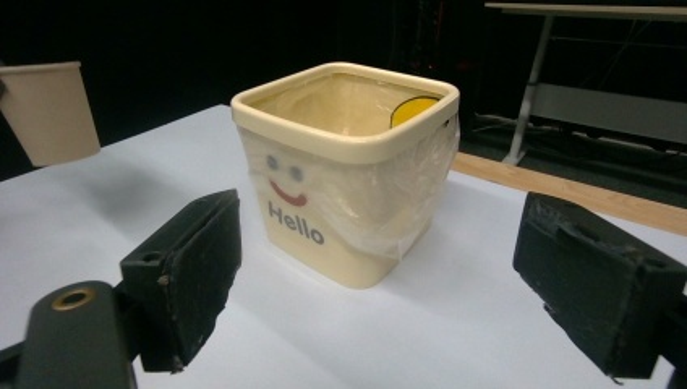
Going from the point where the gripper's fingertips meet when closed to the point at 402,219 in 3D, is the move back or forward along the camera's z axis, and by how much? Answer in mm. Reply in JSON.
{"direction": "forward", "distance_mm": 165}

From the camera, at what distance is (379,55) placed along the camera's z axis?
211.8 centimetres

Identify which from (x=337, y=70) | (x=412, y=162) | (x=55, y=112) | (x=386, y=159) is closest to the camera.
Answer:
(x=386, y=159)

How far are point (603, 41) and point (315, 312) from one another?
2116mm

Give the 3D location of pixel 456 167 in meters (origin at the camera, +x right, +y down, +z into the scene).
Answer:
(0.172, -0.040, 0.534)

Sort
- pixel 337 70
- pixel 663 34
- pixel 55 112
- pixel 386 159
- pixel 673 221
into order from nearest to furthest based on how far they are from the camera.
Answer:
pixel 386 159 < pixel 55 112 < pixel 337 70 < pixel 673 221 < pixel 663 34

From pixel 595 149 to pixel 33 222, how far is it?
2403 mm

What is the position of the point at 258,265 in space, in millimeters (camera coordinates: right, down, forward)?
(-83, 70, 347)

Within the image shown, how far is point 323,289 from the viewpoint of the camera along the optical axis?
1.047 ft

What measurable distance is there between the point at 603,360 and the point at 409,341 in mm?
222

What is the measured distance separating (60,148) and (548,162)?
2032 mm

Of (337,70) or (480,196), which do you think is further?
(480,196)

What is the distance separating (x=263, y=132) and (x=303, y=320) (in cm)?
15.7

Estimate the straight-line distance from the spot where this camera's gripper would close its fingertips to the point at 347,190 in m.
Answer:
0.14

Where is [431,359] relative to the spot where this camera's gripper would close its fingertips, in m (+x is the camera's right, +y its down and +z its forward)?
(0.057, 0.116, 0.149)

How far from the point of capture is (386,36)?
206.1 centimetres

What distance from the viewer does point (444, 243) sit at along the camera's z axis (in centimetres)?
36.5

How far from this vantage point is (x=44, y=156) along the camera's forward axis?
11.92 inches

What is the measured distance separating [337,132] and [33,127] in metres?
0.28

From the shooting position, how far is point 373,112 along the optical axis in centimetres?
38.7

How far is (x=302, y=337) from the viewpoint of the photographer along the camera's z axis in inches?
10.98

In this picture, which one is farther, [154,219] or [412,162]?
[154,219]

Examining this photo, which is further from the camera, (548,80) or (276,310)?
(548,80)

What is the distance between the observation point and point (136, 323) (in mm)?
64

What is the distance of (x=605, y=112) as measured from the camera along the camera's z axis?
5.610ft

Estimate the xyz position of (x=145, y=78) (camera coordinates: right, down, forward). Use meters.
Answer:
(-0.501, -0.293, 0.887)

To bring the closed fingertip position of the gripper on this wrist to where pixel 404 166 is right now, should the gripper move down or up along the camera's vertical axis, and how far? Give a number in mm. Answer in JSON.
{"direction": "up", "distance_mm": 27}
